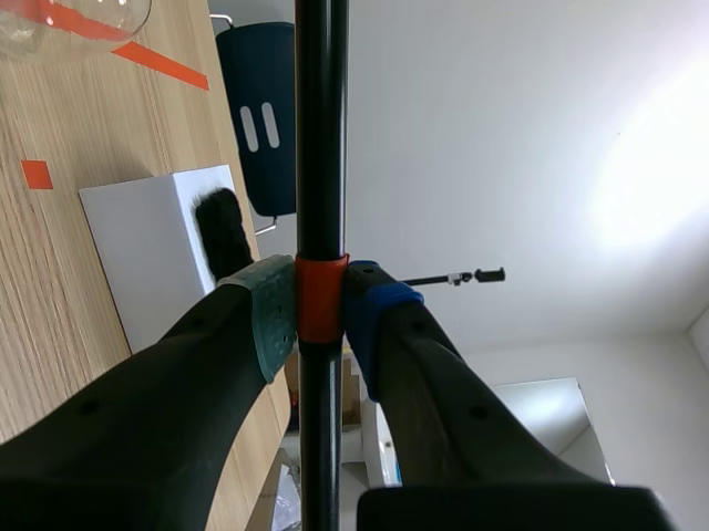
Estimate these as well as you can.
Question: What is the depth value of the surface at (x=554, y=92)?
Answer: 146.8 cm

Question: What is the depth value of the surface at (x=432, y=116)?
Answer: 151.8 cm

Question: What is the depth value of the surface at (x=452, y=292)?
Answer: 226.8 cm

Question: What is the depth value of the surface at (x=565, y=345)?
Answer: 276.1 cm

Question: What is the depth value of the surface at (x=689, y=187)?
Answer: 180.5 cm

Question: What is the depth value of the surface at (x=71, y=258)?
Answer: 30.3 cm

